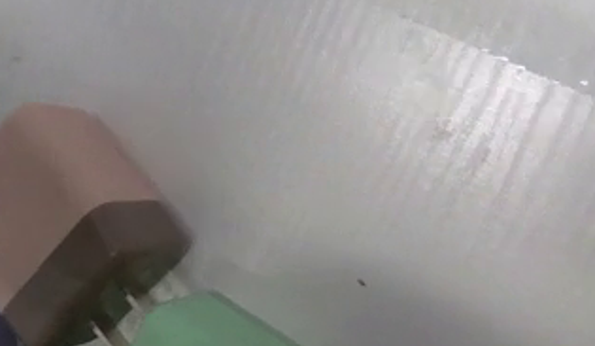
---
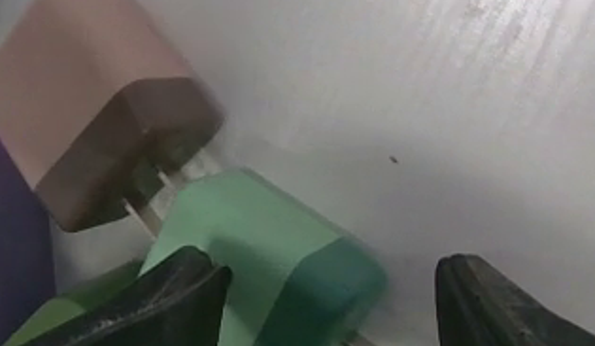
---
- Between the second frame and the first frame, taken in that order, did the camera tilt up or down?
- up
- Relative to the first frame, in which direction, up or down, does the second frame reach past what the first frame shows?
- down
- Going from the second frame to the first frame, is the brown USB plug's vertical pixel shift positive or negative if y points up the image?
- negative
